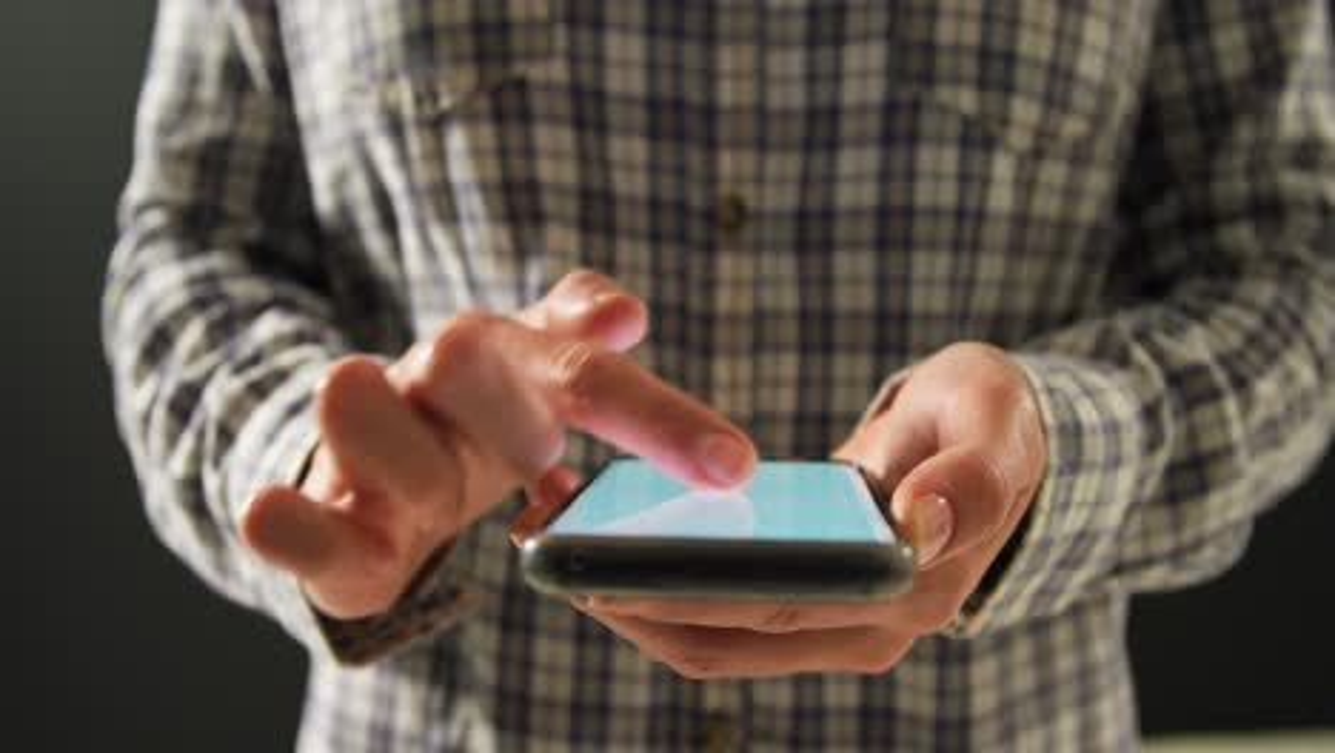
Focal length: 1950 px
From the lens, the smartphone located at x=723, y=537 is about 373 mm away.
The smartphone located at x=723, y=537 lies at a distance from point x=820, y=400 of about 190 mm.
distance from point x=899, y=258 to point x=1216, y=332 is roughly 93 mm
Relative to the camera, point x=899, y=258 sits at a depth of 557 mm.
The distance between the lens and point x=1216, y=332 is 560 mm.
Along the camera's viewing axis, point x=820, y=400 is 559 mm out.
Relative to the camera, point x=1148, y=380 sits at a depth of 533 mm.
